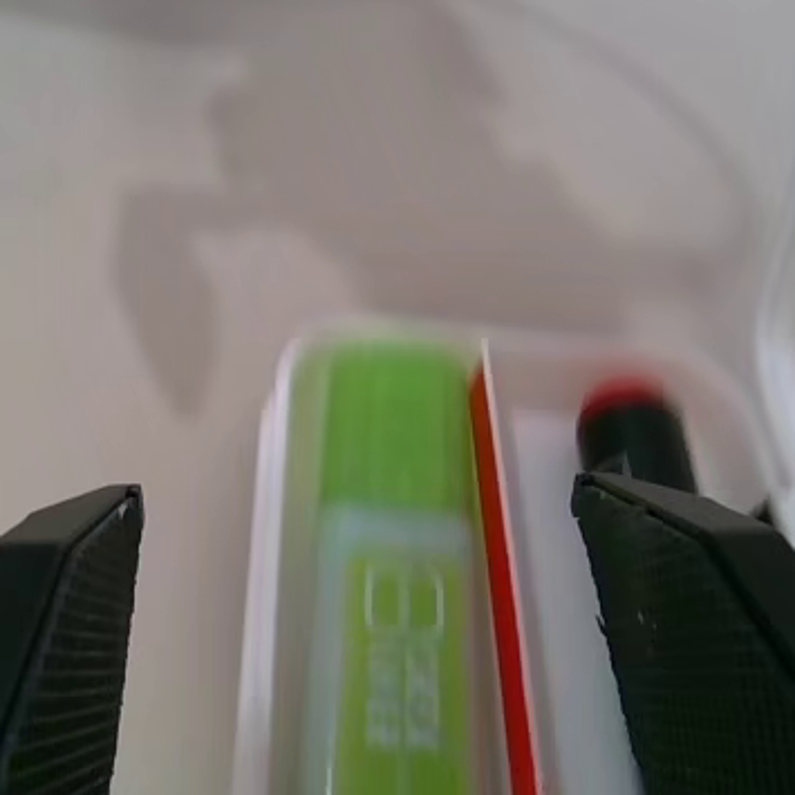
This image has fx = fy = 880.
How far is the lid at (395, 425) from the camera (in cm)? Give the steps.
Real size ≈ 2.6 cm
Opposite edges: (325, 422), (468, 429)
Size in pixels = sqrt((468 - 325)^2 + (429 - 422)^2) = 143 px
Depth = focal length * real size / size in pixels = 880 * 2.6 / 143 = 16.0 cm
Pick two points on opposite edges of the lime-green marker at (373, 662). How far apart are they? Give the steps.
Real size ≈ 2.4 cm
Opposite edges: (312, 662), (469, 662)
Size in pixels = 469 - 312 = 157 px
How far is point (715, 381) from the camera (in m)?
0.176
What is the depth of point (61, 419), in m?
0.171
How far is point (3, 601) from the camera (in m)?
0.071
